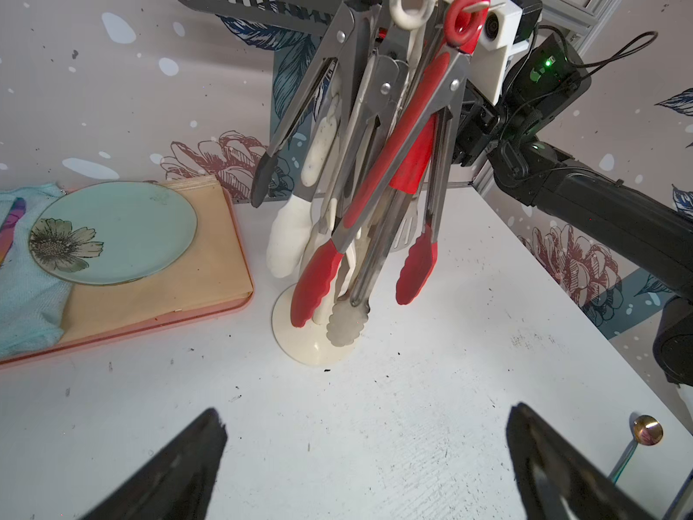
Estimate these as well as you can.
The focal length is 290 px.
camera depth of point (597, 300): 69 centimeters
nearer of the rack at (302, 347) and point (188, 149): The rack at (302, 347)
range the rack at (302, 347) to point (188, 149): 38 centimeters
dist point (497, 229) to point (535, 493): 78 centimeters
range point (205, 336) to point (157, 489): 38 centimeters
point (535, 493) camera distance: 8 centimeters
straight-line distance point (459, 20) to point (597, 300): 79 centimeters
